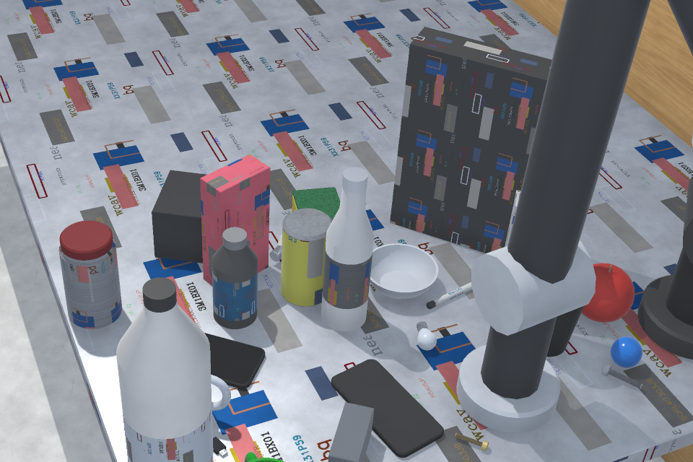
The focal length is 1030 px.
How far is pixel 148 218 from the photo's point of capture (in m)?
1.50

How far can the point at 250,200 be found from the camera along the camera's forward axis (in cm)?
133.3

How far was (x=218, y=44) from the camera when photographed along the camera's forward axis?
1.92 m

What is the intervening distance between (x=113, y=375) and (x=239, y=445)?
0.624 ft

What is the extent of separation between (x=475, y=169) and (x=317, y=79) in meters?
0.52

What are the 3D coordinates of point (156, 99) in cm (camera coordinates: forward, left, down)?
(175.9, 32.4, -22.5)

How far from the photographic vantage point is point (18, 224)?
8.036 ft

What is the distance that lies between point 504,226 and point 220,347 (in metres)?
0.44

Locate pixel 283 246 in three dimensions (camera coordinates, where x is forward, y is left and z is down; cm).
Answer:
(133.5, 8.2, 2.0)

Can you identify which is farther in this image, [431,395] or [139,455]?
[431,395]

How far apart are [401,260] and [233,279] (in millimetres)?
271

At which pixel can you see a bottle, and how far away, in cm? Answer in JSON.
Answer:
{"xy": [234, 281], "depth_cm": 128.6}

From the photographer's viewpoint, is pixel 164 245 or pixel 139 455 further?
pixel 164 245

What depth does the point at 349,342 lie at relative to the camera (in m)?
1.33

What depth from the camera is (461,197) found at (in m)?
1.45

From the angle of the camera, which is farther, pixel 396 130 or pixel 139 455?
pixel 396 130

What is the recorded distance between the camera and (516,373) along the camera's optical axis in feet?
3.94

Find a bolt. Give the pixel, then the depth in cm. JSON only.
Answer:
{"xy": [473, 441], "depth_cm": 120.6}

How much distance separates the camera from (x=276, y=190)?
5.173ft
